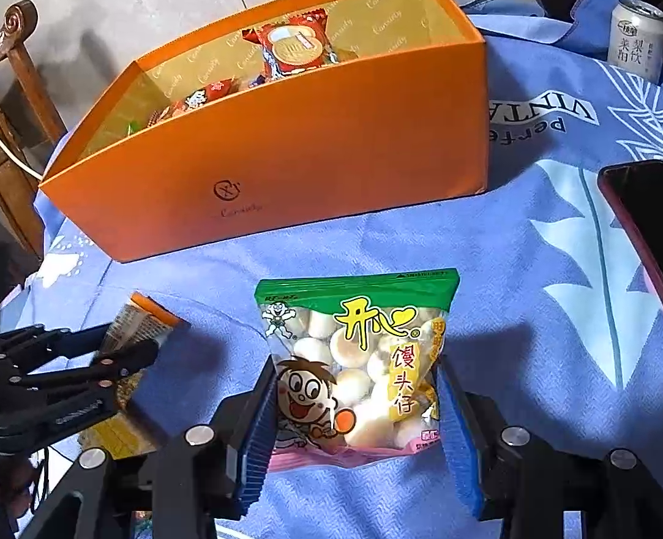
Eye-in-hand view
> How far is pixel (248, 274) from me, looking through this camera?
269 millimeters
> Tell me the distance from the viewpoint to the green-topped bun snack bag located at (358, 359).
107 millimeters
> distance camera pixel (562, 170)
228 millimeters
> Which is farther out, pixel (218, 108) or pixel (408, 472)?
pixel (218, 108)
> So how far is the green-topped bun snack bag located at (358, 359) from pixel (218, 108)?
159 millimeters
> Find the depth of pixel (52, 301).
338 millimeters
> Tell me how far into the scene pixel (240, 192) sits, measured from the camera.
248 millimeters
